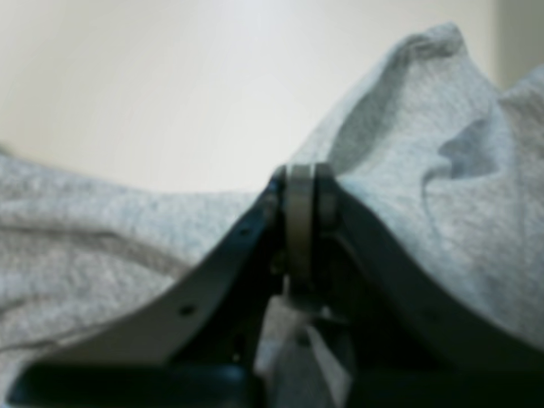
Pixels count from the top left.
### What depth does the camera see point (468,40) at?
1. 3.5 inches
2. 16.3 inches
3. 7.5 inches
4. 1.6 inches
3. 7.5 inches

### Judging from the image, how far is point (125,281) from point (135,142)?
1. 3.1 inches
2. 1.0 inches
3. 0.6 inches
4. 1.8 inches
1. 3.1 inches

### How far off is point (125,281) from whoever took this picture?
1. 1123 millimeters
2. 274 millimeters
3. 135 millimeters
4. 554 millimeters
3. 135 millimeters

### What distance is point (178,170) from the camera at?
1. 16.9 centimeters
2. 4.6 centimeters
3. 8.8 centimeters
1. 16.9 centimeters

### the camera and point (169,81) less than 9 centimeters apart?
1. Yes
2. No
2. No

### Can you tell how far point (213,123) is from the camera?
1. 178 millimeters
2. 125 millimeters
1. 178 millimeters

